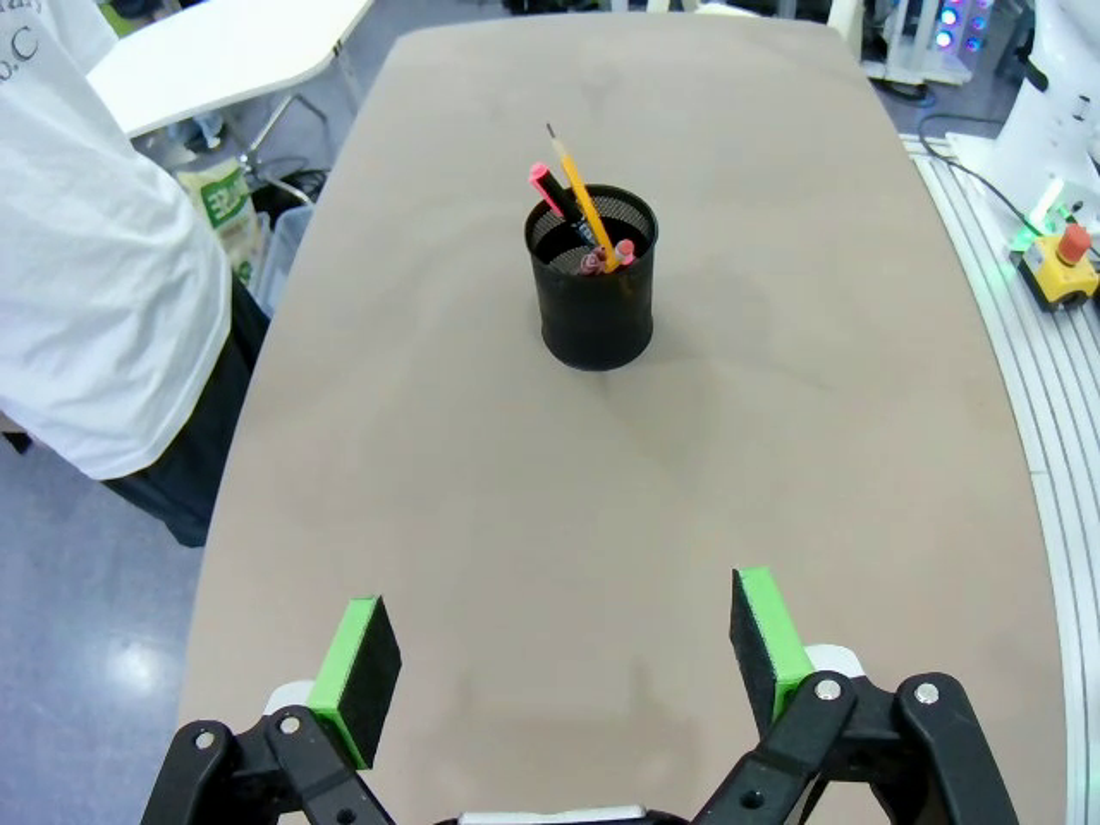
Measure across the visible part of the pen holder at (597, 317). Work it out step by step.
Actual span ~ 7.2 cm
Edge pixels: (537, 288), (652, 268)
Apparent span = sqrt((652 - 537)**2 + (288 - 268)**2) = 117 px
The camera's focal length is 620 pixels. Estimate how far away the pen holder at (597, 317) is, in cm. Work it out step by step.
Distance from the camera = focal length * actual span / apparent span = 620 * 7.2 / 117 = 38.2 cm
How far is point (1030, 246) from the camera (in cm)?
57.2
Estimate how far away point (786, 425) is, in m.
0.41
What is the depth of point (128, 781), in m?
1.15
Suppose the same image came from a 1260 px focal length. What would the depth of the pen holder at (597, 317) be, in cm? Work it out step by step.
Distance from the camera = focal length * actual span / apparent span = 1260 * 7.2 / 117 = 77.5 cm
